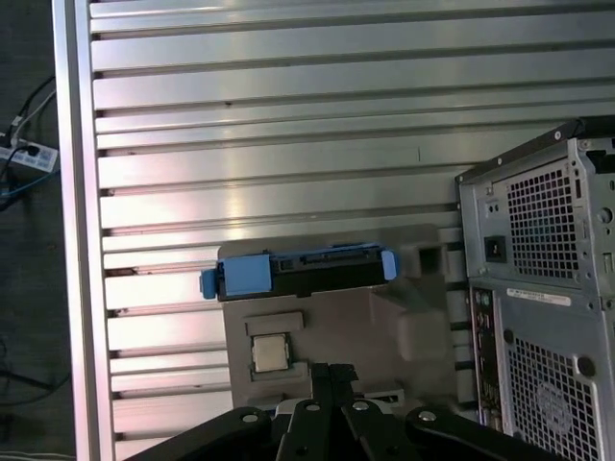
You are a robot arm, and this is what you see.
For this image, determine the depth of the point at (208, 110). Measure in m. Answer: 0.385
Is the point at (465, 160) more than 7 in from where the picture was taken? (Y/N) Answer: Y
